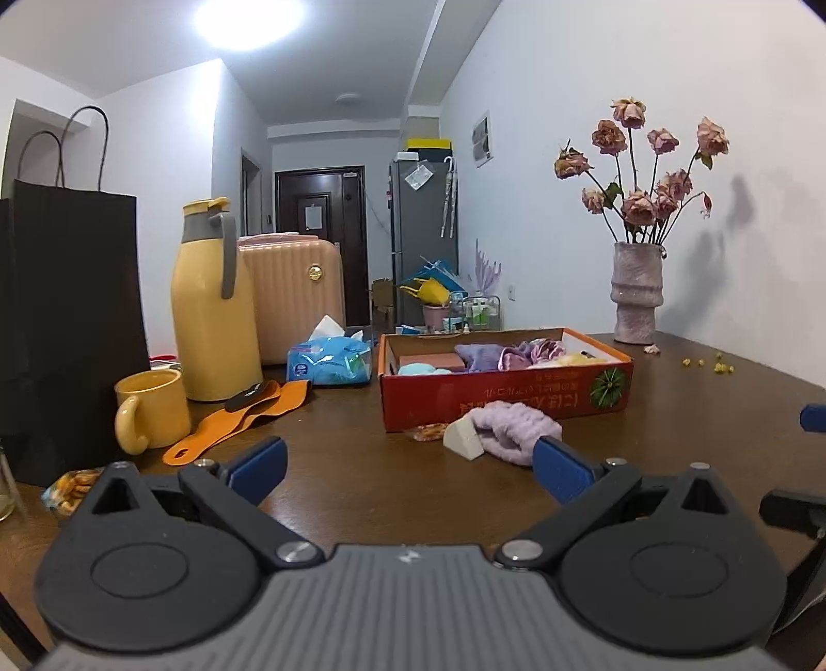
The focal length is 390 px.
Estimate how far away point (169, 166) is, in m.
2.287
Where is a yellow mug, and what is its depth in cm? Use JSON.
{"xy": [150, 416], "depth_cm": 36.6}
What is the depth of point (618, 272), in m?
0.792
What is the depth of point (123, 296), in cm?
41.0
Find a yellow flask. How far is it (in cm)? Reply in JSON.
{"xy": [212, 310], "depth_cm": 50.2}
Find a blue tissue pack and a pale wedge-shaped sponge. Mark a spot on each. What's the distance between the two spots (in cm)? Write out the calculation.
Blue tissue pack: pixel (331, 362), depth ≈ 58.4 cm
Pale wedge-shaped sponge: pixel (463, 444), depth ≈ 37.4 cm
Offset across the image ≈ 19.0 cm
Depth offset = 58.4 - 37.4 = 21.0 cm
Straight-line distance = √(offset across the image² + depth offset²) = √(19.0² + 21.0²) = 28.3 cm
